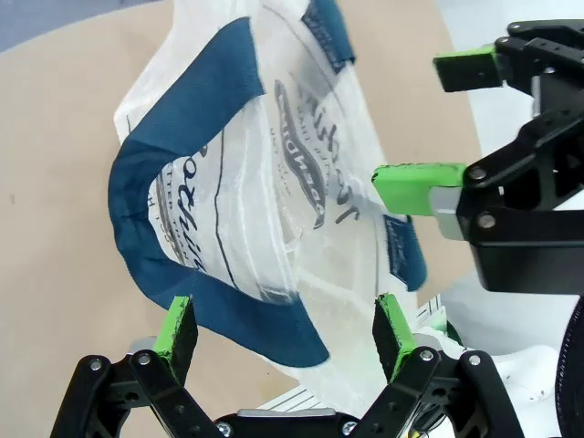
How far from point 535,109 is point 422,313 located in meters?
0.775

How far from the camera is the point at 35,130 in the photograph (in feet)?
0.956

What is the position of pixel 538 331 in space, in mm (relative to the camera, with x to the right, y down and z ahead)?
(731, 320, 746)

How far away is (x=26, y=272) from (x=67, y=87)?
0.226 m

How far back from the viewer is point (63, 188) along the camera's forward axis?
0.316m

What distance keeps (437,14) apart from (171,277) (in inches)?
27.80

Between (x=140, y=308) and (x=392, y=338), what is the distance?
0.345 meters

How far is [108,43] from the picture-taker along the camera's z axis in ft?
1.043

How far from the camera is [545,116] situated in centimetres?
8.6

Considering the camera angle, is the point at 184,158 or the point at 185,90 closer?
the point at 185,90

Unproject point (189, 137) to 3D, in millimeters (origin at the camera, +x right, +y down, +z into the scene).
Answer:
(-55, -46, 167)

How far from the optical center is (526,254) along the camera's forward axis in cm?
7.6

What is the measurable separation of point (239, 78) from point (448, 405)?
0.149 meters

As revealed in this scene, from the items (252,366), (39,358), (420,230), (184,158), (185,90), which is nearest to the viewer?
(185,90)

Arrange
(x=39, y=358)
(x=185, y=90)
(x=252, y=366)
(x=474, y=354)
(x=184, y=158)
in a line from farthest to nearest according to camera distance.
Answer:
(x=252, y=366) → (x=39, y=358) → (x=184, y=158) → (x=185, y=90) → (x=474, y=354)

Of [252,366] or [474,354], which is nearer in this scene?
[474,354]

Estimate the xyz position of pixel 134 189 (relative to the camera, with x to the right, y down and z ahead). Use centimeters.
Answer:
(-12.1, -2.6, 23.3)

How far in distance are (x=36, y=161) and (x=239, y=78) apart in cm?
32.3

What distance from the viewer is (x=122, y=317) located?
1.176ft

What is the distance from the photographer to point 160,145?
180 mm

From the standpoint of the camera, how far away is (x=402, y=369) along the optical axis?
9.0 centimetres

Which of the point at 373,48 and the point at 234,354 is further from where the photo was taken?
the point at 373,48

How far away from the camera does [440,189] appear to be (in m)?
0.101
